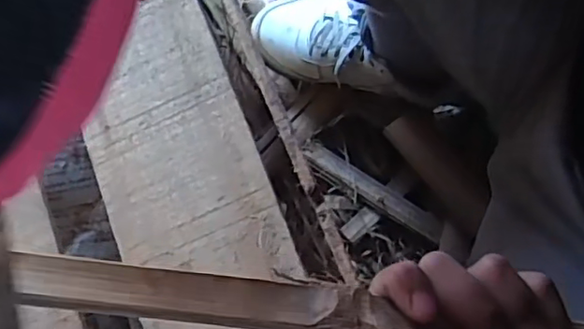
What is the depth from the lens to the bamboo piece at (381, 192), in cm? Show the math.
Edges: (303, 150), (440, 236)
Actual span across the line of sight ≈ 18.3 cm
Span in pixels = √((440 − 303)² + (236 − 150)²) = 162 px
Focal length ≈ 590 px
Depth = focal length × actual span ÷ span in pixels = 590 × 18.3 ÷ 162 = 66.6 cm
